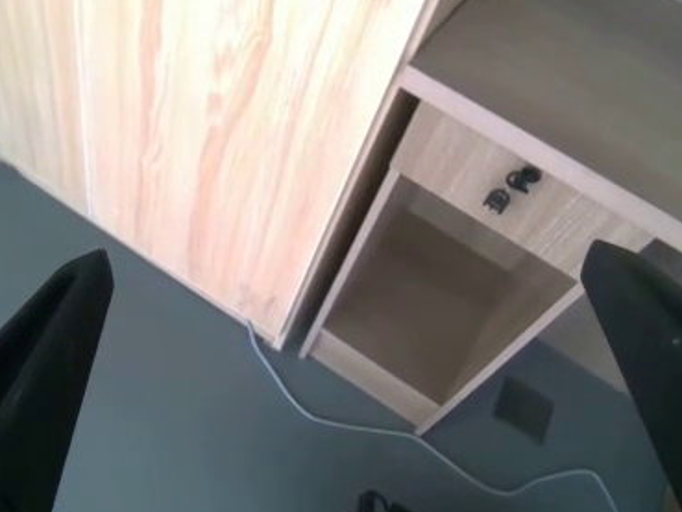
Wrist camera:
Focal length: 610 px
Input: How far is pixel x=464, y=359 from me, looking through this camera?
[A] 241.2 cm [B] 495.7 cm [C] 57.1 cm [D] 117.3 cm
Output: D
Input: Report the depth value at pixel x=84, y=239.
[A] 61.1 cm [B] 122.4 cm [C] 30.5 cm
Output: B
Input: Distance of pixel x=538, y=341 from camera < 57 cm?
[A] Yes [B] No
Output: B
